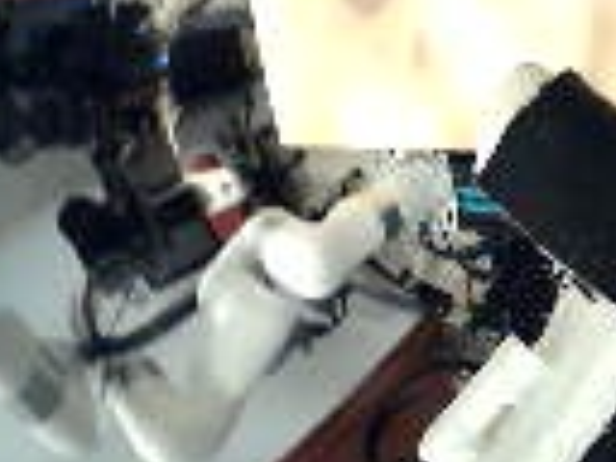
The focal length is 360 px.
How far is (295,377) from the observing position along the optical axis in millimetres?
1876

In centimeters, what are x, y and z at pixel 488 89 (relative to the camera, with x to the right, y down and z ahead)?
(23.2, -18.7, 41.8)

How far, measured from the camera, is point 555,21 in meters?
0.30

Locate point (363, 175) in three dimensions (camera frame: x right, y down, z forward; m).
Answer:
(0.268, -0.272, 1.834)

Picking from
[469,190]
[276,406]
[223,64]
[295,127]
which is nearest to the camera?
[469,190]

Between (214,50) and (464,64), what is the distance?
2084mm

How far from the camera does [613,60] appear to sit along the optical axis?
0.27m

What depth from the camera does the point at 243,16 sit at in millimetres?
1402

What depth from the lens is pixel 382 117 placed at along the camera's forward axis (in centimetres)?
60.1

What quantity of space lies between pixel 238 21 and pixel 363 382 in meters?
1.64

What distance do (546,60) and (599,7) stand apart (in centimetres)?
9.4

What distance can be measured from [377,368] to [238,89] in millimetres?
1811

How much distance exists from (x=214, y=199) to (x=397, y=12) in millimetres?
415

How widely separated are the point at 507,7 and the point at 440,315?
1.78 metres

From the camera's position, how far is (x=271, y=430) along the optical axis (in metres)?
1.63

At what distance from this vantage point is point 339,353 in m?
1.93

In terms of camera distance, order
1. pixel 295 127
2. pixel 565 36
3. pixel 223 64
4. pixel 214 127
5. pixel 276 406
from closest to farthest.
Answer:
pixel 565 36, pixel 295 127, pixel 276 406, pixel 223 64, pixel 214 127

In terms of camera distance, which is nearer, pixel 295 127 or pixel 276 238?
pixel 276 238

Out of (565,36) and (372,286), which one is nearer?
(565,36)

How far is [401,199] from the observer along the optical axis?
57.9cm

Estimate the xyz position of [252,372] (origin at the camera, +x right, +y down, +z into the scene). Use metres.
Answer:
(-0.082, 0.189, 0.513)

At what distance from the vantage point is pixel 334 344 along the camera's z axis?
2008 millimetres

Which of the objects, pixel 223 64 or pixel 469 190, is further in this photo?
pixel 223 64
